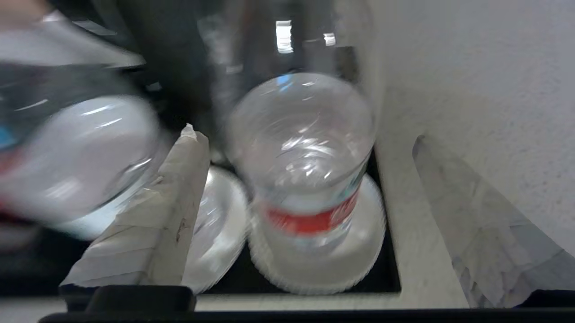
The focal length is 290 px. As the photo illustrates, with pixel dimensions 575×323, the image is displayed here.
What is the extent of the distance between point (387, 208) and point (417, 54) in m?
0.177

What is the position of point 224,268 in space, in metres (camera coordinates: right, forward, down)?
(-0.045, 0.205, 0.074)

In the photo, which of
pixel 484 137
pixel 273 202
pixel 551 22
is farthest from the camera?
pixel 551 22

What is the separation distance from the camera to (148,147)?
0.131 meters

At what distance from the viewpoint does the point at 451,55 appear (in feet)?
0.958

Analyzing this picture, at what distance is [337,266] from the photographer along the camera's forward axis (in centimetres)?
19.0

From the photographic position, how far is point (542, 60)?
27.7cm

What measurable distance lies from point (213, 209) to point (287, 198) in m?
0.115

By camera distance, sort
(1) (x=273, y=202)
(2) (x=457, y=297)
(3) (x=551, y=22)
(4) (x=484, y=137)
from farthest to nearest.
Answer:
(3) (x=551, y=22)
(4) (x=484, y=137)
(2) (x=457, y=297)
(1) (x=273, y=202)

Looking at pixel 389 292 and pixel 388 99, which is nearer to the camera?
pixel 389 292

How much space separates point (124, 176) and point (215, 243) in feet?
0.317

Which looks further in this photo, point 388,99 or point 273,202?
point 388,99

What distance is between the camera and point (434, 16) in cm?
32.5

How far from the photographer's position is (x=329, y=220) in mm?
140

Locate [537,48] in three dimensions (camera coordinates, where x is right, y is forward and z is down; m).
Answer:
(0.249, 0.285, -0.116)

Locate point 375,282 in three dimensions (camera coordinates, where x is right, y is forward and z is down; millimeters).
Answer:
(58, 192, 79)

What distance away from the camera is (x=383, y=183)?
0.767 ft

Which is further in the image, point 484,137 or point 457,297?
point 484,137

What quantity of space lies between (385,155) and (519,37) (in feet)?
0.679

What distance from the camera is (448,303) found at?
187mm

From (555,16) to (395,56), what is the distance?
7.08 inches

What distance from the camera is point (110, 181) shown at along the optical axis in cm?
12.3

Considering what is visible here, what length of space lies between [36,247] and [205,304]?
0.112 meters
